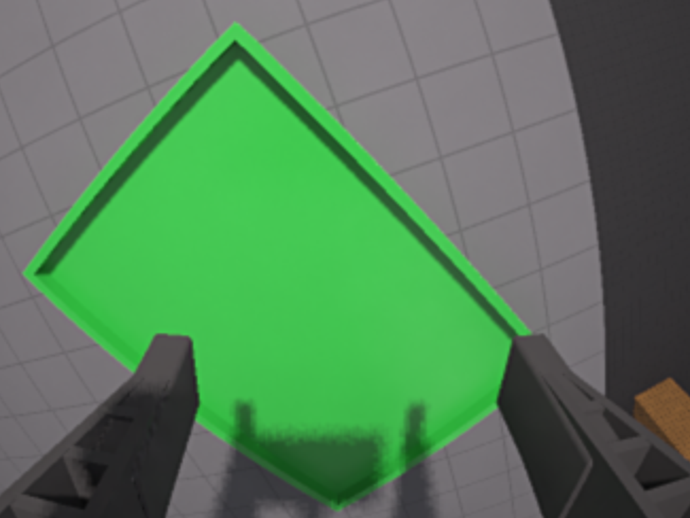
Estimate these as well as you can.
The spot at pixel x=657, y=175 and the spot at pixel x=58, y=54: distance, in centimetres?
Approximately 133.6 centimetres.
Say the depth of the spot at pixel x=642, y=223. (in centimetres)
Depth: 114.3 centimetres.
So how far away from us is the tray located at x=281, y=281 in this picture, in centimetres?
The tray located at x=281, y=281 sits about 20.8 centimetres away.
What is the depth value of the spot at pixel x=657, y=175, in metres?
Depth: 1.091 metres.
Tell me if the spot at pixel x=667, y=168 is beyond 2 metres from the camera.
No.
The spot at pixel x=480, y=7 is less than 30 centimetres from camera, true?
Yes.
